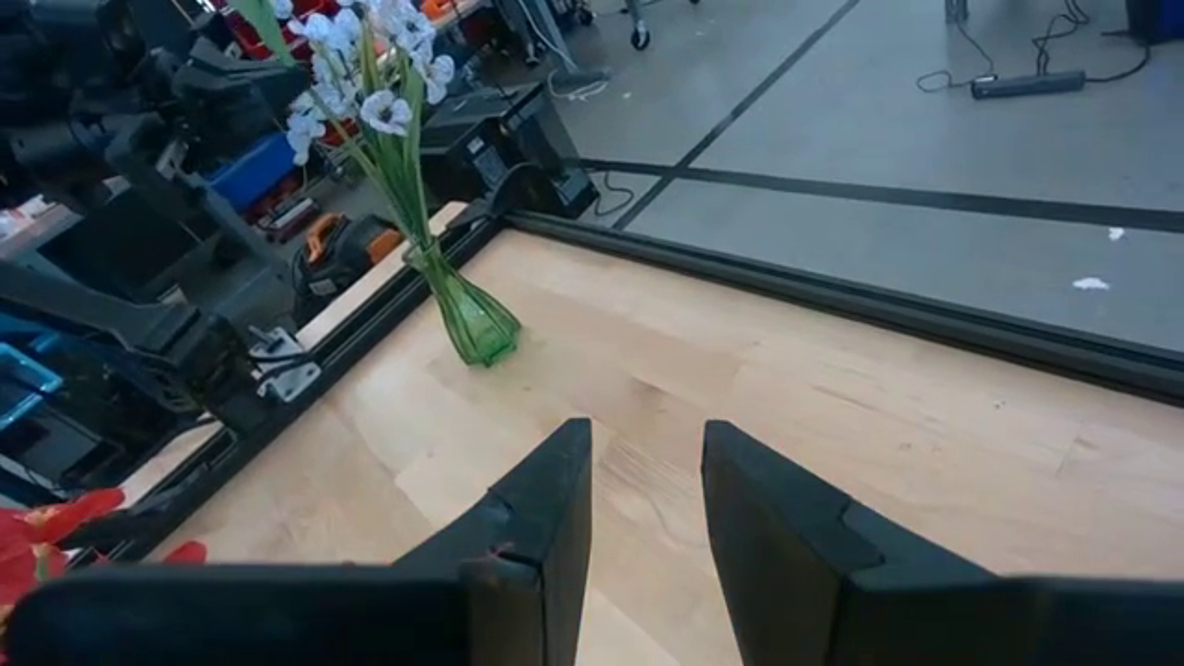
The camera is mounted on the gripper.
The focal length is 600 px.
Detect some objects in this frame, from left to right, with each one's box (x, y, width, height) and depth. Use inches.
orange power tool: [292, 213, 111, 113], 69.8 in
white flower: [361, 91, 52, 46], 16.5 in
green glass vase: [403, 240, 119, 126], 22.0 in
white flower: [409, 41, 24, 37], 15.8 in
white flower: [422, 56, 33, 49], 16.1 in
black power strip: [971, 70, 115, 30], 70.9 in

